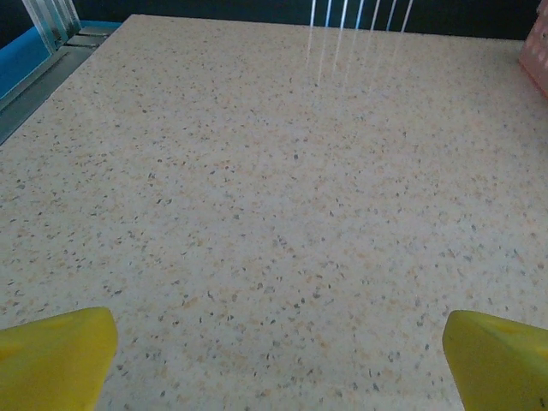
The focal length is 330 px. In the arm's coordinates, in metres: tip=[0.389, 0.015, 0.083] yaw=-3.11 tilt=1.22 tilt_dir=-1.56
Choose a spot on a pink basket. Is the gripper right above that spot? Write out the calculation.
Pink basket: pixel (533, 57)
Where the gripper would land: (270, 393)
Offset right in the picture ≈ 0.260 m
Offset up in the picture ≈ 0.300 m
Picture right, in the arm's axes = (cos(yaw), sin(yaw)) = (cos(-3.11), sin(-3.11)) = (-1.000, -0.032)
Picture up, in the arm's axes = (-sin(yaw), cos(yaw)) = (0.032, -1.000)
Move = offset right × picture right + offset up × picture up = 0.260 × (-1.000, -0.032) + 0.300 × (0.032, -1.000) = (-0.250, -0.308) m
New position = tip + move = (0.389, 0.015) + (-0.250, -0.308) = (0.139, -0.293) m
Distance to move = √((-0.250)² + (-0.308)²) = 0.397 m
Lined up (within 0.02 m)? 0.397 ≥ 0.02, so no
